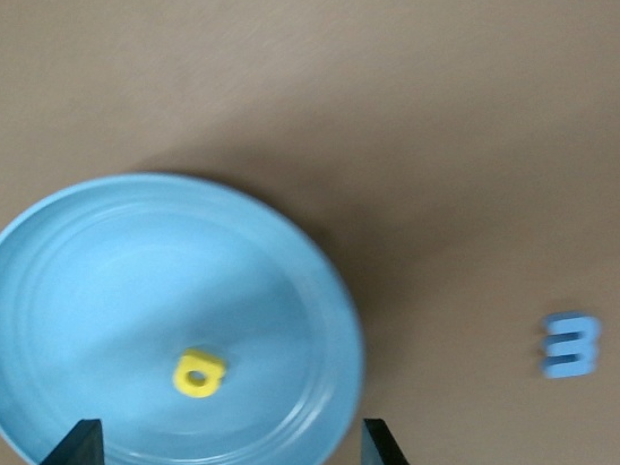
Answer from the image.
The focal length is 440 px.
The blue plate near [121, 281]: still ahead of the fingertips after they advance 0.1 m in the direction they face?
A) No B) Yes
A
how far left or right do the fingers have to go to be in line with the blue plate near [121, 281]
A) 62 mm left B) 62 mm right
A
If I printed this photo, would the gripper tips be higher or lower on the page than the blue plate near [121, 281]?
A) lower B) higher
A
